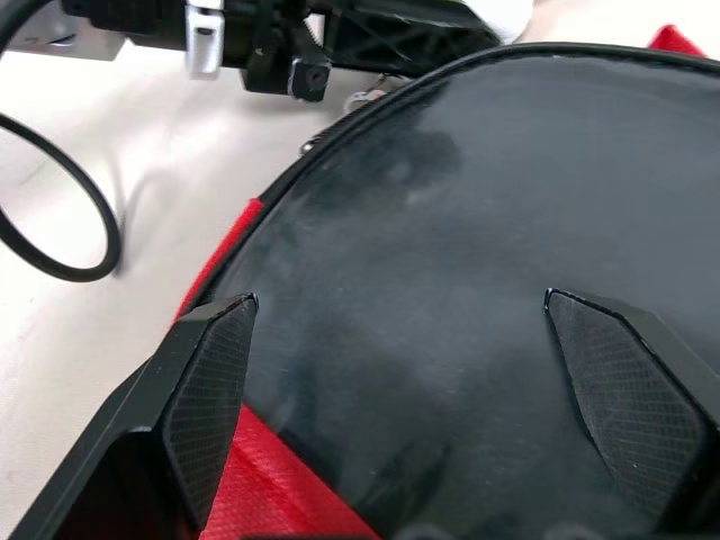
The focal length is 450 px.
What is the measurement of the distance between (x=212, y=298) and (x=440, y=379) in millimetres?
62

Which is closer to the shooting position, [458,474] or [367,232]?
[458,474]

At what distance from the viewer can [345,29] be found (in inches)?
6.57

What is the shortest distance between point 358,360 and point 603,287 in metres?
0.061

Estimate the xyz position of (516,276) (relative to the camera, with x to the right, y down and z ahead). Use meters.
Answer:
(0.040, 0.002, 0.110)

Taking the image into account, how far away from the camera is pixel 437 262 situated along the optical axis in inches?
4.79

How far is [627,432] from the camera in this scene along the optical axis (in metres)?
0.074

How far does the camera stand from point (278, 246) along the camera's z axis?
5.13 inches

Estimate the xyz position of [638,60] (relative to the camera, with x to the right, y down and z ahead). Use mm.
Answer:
(97, -72, 150)

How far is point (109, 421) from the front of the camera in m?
0.060

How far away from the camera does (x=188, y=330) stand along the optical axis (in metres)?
0.076

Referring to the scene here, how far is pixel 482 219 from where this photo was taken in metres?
0.122

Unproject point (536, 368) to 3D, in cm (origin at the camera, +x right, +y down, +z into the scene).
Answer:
(4.0, 2.2, 9.8)

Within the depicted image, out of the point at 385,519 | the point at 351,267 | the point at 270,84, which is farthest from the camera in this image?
the point at 270,84

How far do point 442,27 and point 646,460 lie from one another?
0.155m

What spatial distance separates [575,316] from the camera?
0.093 metres

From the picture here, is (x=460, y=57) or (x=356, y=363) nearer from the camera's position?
(x=356, y=363)

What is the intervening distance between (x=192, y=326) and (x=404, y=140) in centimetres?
9.7

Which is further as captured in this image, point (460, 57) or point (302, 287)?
point (460, 57)

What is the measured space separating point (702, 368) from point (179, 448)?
0.253 feet

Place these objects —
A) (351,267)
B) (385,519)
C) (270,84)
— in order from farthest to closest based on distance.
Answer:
(270,84) → (351,267) → (385,519)

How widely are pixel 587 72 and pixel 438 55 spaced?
0.054 meters

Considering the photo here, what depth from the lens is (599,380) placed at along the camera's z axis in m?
0.083
